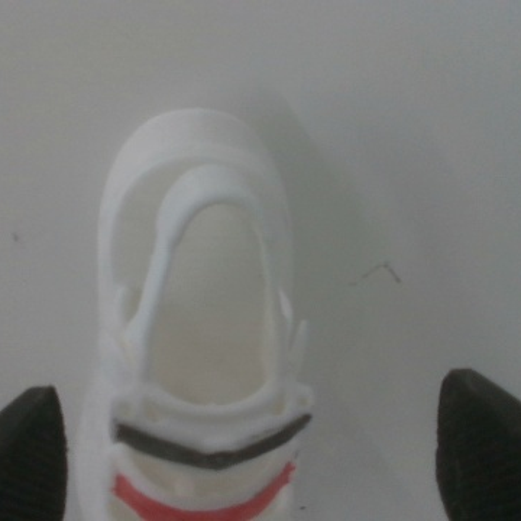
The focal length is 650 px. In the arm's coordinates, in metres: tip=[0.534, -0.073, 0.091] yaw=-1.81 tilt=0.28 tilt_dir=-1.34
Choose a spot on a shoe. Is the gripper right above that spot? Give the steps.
Shoe: at (204, 348)
Spot straight below the gripper: (215, 354)
Offset right in the picture ≈ -0.002 m
Offset up in the picture ≈ 0.000 m
Picture right, in the arm's axes = (cos(yaw), sin(yaw)) = (cos(-1.81), sin(-1.81)) = (-0.237, -0.972)
Picture up, in the arm's axes = (-sin(yaw), cos(yaw)) = (0.972, -0.237)
Move = offset right × picture right + offset up × picture up = -0.002 × (-0.237, -0.972) + 0.000 × (0.972, -0.237) = (0.000, 0.002) m
New position = tip + move = (0.534, -0.073) + (0.000, 0.002) = (0.534, -0.071) m
Length of the move = √(0.000² + 0.002²) = 0.002 m
Lined up (within 0.02 m)? 0.002 < 0.02, so yes
